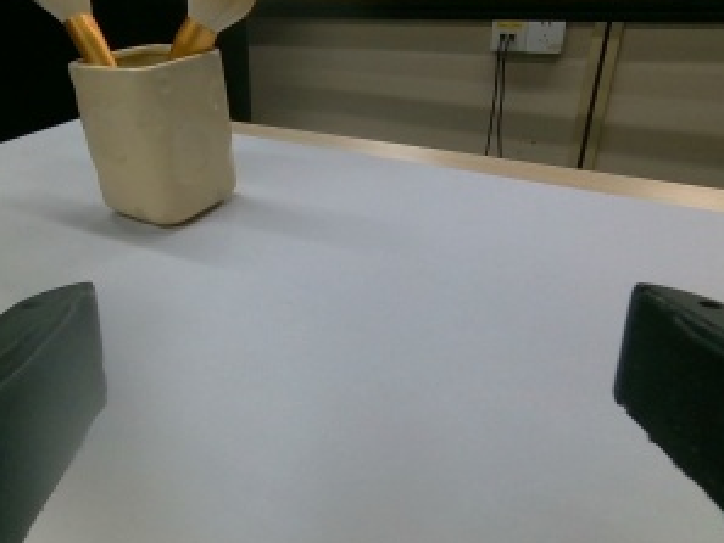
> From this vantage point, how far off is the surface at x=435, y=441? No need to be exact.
about 204 mm
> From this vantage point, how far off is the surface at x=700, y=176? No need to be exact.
about 1361 mm
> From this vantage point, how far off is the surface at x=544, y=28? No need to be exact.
about 1319 mm
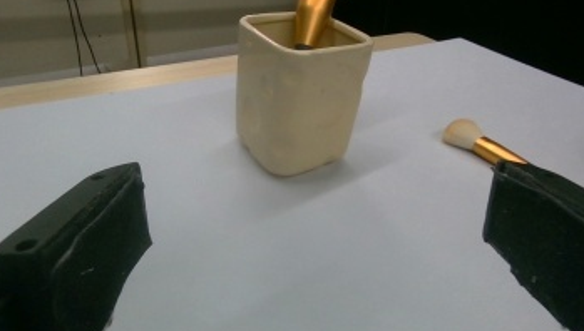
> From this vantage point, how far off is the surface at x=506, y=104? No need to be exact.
about 458 mm
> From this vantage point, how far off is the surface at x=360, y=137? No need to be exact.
about 359 mm
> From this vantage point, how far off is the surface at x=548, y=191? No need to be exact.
about 75 mm
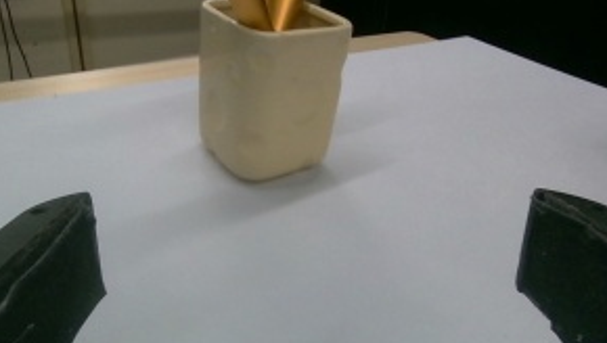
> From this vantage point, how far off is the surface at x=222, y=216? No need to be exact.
about 288 mm
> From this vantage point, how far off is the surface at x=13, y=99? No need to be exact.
about 422 mm
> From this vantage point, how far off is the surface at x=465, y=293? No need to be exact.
about 263 mm
